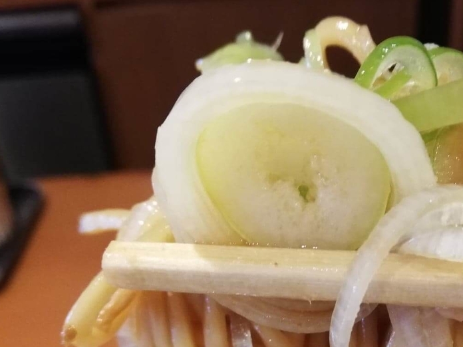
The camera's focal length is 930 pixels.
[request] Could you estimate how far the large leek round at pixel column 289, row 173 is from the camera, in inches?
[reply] 4.0in.
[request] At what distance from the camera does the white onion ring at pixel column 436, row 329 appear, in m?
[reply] 0.104m.
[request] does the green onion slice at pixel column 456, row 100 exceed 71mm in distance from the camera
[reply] Yes.
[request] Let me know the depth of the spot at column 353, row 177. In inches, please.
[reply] 3.9in.
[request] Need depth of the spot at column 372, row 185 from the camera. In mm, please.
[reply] 99mm.
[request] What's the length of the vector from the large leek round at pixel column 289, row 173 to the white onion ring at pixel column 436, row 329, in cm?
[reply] 2.4cm.
